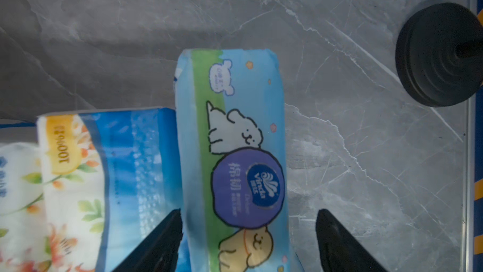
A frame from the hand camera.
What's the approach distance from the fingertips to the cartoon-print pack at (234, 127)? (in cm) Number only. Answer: 1.7
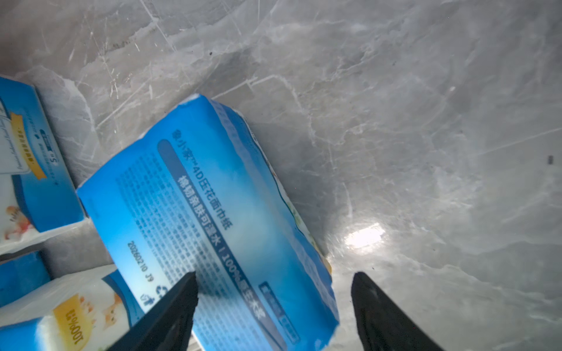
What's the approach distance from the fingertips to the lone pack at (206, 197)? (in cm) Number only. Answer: 1.7
